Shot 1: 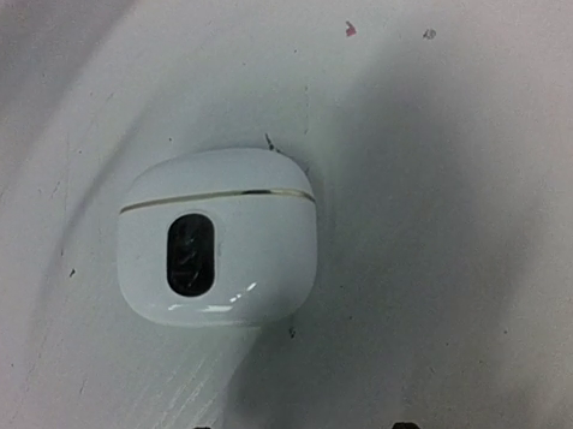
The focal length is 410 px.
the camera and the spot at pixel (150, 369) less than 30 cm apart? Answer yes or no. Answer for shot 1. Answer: Yes
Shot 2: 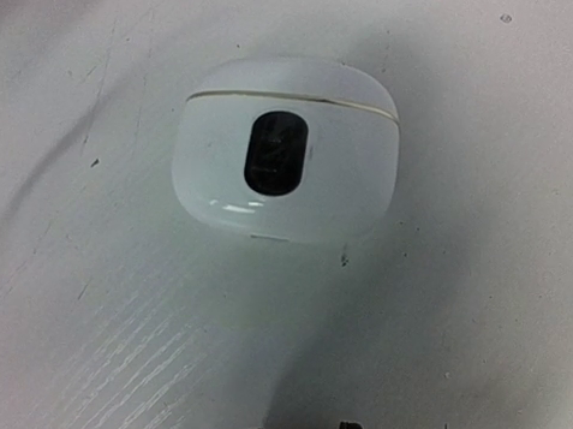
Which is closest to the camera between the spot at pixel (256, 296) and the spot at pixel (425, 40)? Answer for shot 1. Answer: The spot at pixel (256, 296)
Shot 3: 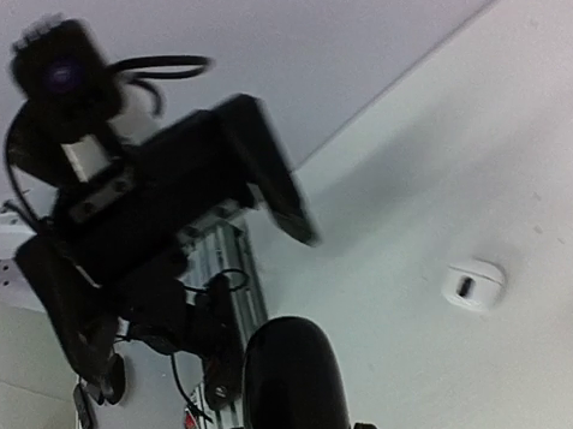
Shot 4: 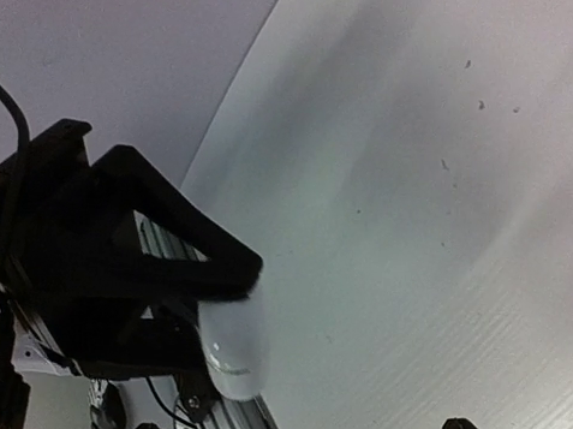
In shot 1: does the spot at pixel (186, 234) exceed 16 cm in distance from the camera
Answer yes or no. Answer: No
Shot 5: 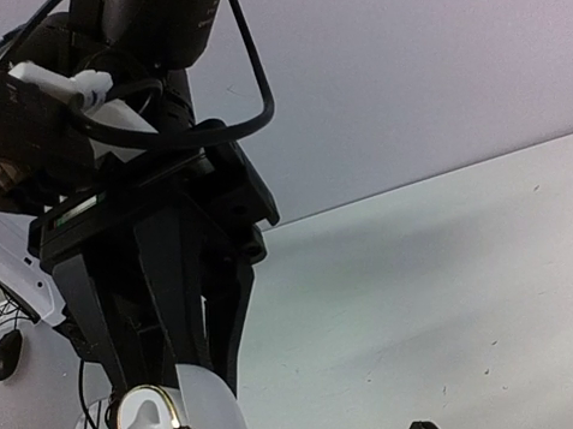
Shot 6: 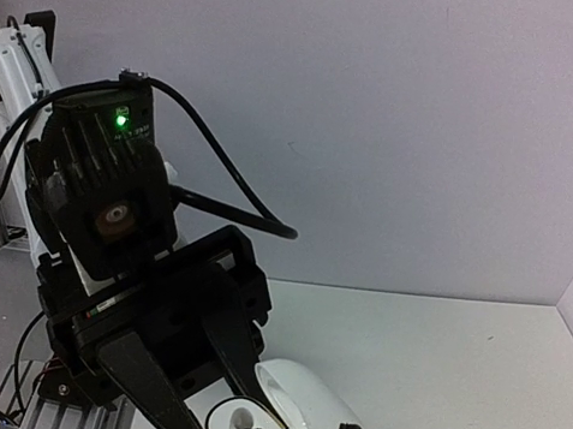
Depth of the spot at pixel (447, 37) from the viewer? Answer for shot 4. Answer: Approx. 27.4 cm
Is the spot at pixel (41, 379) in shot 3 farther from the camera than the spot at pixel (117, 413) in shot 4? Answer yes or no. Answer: Yes
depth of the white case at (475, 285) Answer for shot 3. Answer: Approx. 32.9 cm
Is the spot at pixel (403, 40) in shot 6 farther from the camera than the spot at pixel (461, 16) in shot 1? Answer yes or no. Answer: Yes
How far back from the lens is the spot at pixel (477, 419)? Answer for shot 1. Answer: Approx. 8.9 cm
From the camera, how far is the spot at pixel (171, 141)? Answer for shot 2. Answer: Approx. 11.7 cm
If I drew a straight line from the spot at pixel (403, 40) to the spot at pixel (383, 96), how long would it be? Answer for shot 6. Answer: Approx. 7.8 cm
